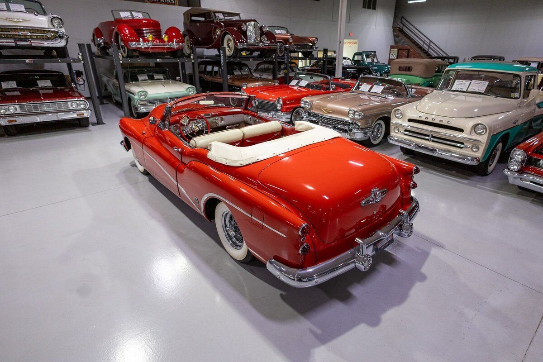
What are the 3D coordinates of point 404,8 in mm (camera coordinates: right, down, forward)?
(9424, -12176, 20734)

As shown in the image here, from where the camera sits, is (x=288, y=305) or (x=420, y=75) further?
(x=420, y=75)

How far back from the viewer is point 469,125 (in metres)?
4.21

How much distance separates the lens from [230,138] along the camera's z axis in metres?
3.12

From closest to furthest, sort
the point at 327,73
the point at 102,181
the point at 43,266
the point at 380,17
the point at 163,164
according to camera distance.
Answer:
the point at 43,266, the point at 163,164, the point at 102,181, the point at 327,73, the point at 380,17

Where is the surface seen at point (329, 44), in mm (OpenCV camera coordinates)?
(3567, -8396, 17984)

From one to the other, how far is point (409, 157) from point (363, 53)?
1039 centimetres

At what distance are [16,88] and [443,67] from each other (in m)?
13.1

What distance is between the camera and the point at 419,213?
354 centimetres

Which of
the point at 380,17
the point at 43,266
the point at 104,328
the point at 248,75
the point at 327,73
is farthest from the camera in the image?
the point at 380,17

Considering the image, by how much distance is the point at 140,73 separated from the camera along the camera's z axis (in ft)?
27.2

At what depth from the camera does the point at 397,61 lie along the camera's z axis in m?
10.4

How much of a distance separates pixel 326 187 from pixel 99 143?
18.5 ft

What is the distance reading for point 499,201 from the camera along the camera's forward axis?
3854 millimetres

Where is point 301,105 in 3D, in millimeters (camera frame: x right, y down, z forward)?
(668, -1698, 6609)

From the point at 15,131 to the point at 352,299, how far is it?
784 cm

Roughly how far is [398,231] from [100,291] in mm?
2506

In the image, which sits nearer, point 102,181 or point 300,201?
point 300,201

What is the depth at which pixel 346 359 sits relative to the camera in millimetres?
1862

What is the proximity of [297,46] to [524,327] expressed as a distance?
10.6 m

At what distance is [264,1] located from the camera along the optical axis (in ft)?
46.2

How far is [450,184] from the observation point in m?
4.31

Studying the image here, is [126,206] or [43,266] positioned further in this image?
[126,206]
